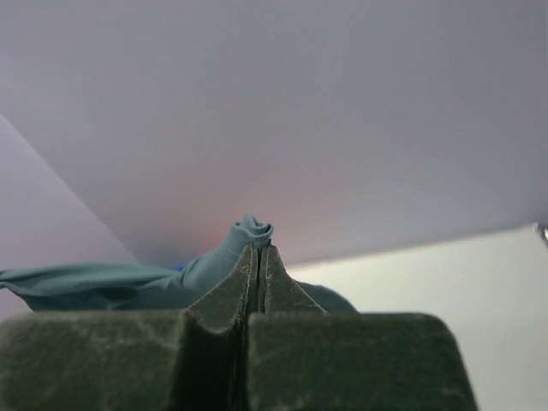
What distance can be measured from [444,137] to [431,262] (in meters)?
0.319

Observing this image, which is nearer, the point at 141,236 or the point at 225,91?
the point at 225,91

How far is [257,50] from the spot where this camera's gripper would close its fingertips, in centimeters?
62.0

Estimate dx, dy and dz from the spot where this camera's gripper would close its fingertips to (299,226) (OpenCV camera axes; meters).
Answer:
(0.070, 0.034, 0.789)

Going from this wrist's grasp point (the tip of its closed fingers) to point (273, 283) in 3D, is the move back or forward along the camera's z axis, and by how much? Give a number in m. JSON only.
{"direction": "back", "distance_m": 0.052}

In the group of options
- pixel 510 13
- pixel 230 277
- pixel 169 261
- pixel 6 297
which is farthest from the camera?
pixel 169 261

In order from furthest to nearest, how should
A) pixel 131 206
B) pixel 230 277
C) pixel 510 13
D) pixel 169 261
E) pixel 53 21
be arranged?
1. pixel 169 261
2. pixel 131 206
3. pixel 53 21
4. pixel 510 13
5. pixel 230 277

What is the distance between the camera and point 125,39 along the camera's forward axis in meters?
0.693

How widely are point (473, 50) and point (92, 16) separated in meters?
0.740

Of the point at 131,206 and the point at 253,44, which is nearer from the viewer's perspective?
the point at 253,44

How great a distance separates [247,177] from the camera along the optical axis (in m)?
0.871

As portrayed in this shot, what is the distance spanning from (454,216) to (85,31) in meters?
0.932

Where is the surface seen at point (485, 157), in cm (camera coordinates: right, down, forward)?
(45.5, -10.7, 72.3)

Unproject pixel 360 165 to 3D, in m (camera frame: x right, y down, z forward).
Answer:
(0.199, -0.098, 0.790)

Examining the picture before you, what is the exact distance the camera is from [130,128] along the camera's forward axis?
83.4 cm

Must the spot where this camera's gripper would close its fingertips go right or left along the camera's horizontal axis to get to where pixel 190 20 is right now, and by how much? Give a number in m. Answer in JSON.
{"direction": "left", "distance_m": 0.162}

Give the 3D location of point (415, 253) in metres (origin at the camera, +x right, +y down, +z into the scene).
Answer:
(0.371, 0.122, 0.891)

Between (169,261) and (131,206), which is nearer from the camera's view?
(131,206)

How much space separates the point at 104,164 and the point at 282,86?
1.803 feet

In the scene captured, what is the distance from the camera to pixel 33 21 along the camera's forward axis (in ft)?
2.275

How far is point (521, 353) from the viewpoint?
0.602 metres

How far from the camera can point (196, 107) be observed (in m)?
0.771

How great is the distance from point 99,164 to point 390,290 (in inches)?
33.22

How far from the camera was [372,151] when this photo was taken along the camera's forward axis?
2.505 feet

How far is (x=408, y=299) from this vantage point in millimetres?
786

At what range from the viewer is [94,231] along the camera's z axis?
104.9cm

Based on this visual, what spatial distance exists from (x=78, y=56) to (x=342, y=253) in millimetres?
810
